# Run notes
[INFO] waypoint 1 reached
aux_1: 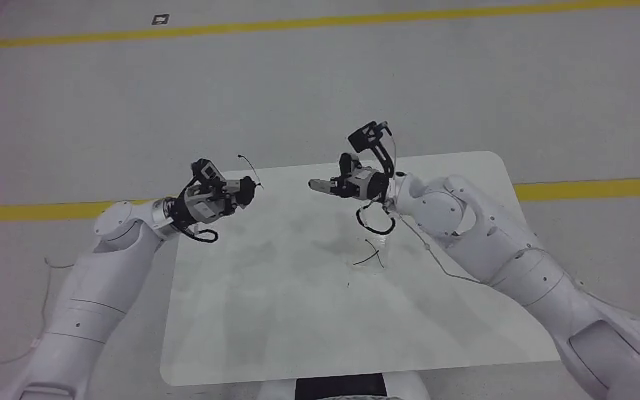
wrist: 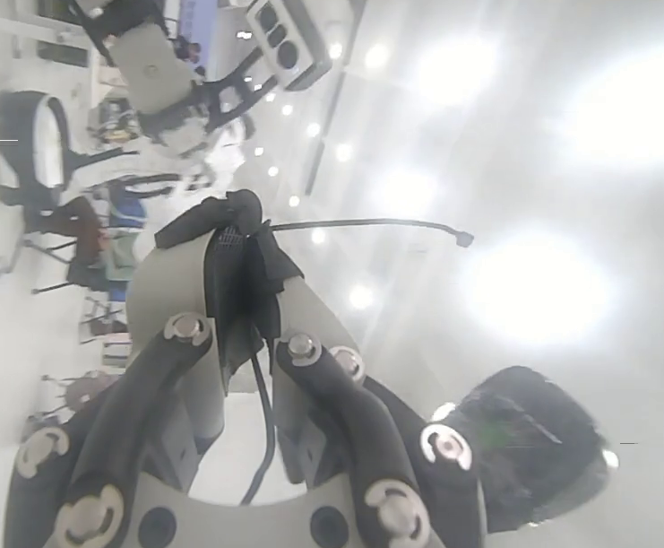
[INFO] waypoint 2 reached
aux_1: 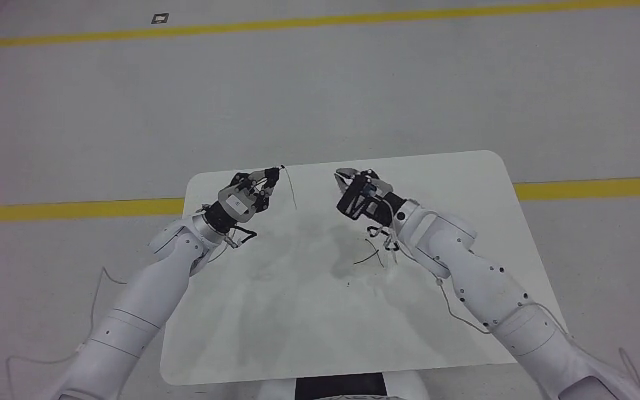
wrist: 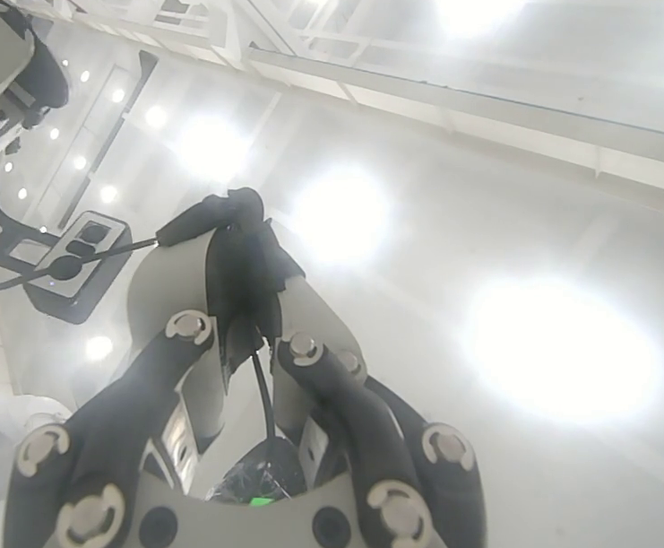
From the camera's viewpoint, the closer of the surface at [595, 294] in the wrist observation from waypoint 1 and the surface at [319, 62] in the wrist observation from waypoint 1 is the surface at [319, 62] in the wrist observation from waypoint 1.
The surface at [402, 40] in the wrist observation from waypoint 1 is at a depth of 5.82 m.
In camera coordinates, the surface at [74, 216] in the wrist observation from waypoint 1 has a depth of 2.66 m.
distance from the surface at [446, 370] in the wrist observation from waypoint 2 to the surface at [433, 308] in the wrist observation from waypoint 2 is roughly 0.70 m
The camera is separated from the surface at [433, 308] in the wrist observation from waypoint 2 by 5.06 m.
